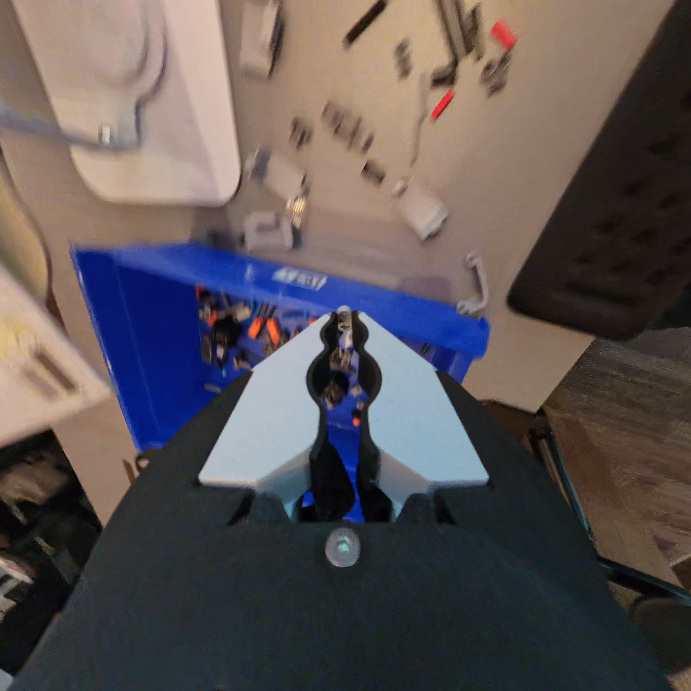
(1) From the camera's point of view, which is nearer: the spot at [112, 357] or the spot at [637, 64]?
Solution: the spot at [637, 64]
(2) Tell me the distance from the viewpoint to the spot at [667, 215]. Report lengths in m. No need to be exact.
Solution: approx. 0.18 meters
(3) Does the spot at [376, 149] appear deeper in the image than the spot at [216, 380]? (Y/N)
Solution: N
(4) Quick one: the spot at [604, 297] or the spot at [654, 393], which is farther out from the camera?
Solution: the spot at [654, 393]
